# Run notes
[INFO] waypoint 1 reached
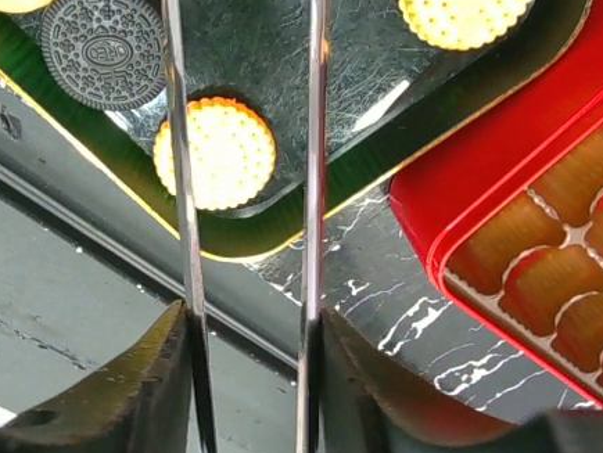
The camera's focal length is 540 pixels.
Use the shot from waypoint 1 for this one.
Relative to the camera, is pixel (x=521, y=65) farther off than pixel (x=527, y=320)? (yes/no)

no

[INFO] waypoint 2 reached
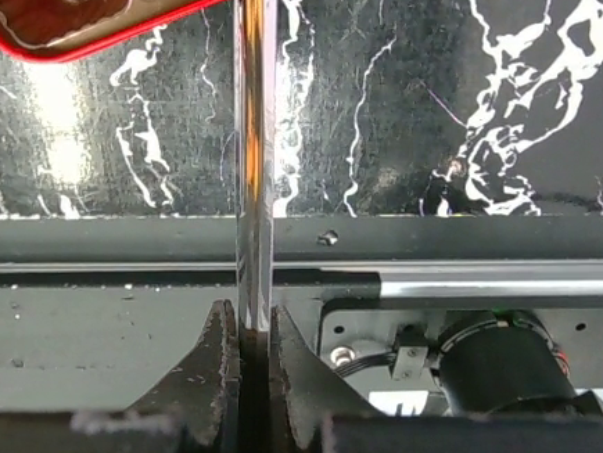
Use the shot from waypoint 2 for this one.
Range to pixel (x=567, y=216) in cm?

Approximately 29.2cm.

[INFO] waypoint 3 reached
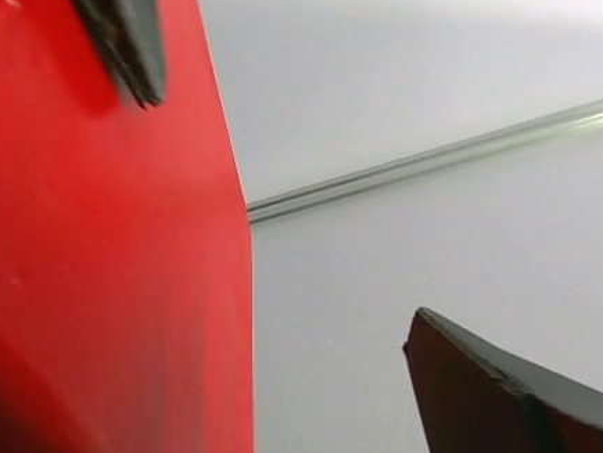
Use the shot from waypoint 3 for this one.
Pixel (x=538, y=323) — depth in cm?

It's roughly 64.8cm from the lens.

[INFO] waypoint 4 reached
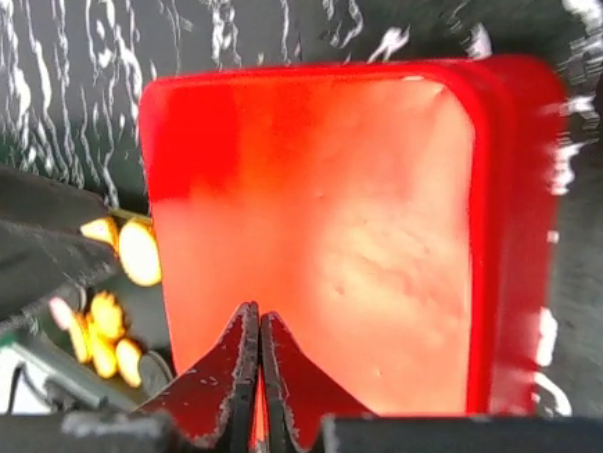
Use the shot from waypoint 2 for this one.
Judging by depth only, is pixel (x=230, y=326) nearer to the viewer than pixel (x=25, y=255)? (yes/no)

yes

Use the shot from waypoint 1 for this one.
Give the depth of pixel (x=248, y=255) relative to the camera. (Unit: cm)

23.5cm from the camera.

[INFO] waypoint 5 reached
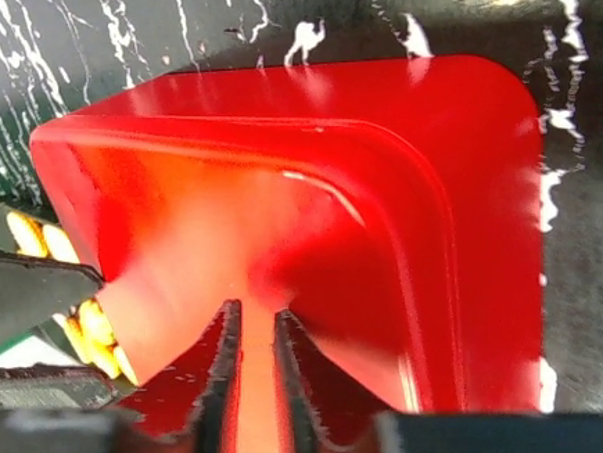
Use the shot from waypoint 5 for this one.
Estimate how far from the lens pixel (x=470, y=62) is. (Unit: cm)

I'd estimate 15.1cm.

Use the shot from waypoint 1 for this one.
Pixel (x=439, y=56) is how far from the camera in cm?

About 22.0cm.

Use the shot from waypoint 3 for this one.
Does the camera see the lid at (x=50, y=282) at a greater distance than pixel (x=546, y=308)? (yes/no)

no

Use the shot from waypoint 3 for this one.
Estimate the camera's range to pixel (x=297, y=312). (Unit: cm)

73.6cm.

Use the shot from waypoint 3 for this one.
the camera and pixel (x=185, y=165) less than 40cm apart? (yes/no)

yes

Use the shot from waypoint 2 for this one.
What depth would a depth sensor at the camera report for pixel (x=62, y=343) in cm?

It's roughly 31.0cm from the lens.

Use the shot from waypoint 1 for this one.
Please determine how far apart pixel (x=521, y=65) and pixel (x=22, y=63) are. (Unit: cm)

My estimate is 18.3cm.

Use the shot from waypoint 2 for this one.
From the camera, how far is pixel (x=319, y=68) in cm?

The camera is 23.9cm from pixel (x=319, y=68).

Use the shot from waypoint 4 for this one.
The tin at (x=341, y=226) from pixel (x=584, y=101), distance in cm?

Estimated: 9.9cm.

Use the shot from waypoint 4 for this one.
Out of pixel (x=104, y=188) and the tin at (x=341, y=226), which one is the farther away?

Pixel (x=104, y=188).

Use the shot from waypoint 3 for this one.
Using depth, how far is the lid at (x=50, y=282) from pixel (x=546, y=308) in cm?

About 67.2cm, straight-line.

